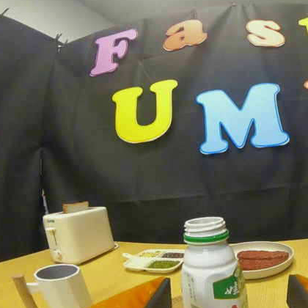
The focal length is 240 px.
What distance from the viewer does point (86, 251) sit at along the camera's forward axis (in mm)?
646

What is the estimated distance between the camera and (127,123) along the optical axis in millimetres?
1083

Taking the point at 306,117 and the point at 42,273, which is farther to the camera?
the point at 306,117

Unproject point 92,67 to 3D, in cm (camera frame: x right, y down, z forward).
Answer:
(-38.4, -55.7, 126.8)

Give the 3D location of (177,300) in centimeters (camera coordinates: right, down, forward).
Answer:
(2.0, 27.5, 33.0)

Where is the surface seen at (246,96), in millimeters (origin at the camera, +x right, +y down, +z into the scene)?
(356, -278, 899)

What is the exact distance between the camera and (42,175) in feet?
4.119

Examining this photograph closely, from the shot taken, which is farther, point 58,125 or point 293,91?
point 58,125

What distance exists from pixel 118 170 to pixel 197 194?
1.224 ft

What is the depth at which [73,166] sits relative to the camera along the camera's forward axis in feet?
3.818

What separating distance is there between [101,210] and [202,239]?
0.646 m

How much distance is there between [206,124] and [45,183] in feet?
2.994

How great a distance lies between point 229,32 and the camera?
100.1 centimetres

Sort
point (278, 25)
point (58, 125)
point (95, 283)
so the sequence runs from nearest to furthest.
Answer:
1. point (95, 283)
2. point (278, 25)
3. point (58, 125)

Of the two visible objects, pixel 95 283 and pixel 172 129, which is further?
pixel 172 129

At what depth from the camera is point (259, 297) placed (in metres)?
0.298

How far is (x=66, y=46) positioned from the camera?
4.765 ft

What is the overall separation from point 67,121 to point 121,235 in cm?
72.5

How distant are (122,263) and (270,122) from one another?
2.502ft

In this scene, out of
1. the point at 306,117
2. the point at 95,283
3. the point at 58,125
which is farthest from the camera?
the point at 58,125

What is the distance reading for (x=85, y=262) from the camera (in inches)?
25.18

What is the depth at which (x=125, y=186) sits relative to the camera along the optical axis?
1.025 m

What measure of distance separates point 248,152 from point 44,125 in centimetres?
113.3
